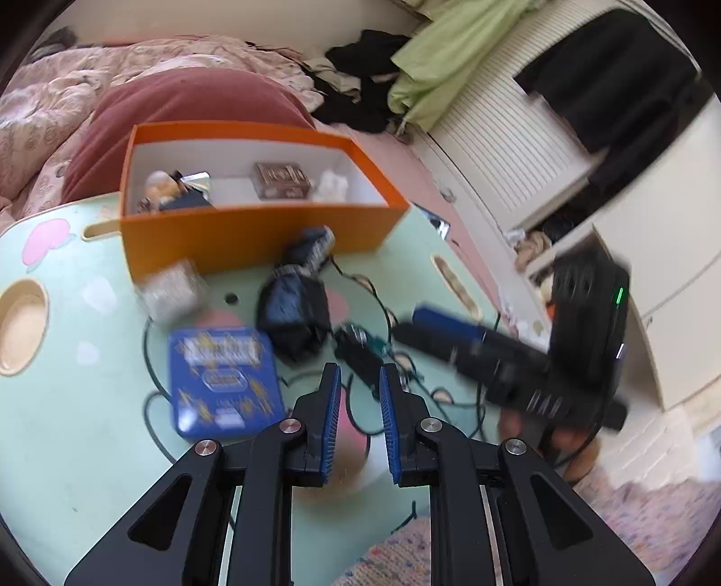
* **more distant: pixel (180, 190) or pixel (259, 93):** Pixel (259, 93).
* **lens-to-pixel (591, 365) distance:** 0.108 m.
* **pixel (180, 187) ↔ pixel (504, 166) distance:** 0.982 m.
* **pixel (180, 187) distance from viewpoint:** 0.173 m.
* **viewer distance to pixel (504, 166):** 0.791 m.
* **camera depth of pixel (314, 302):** 0.171 m.
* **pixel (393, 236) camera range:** 0.332 m.
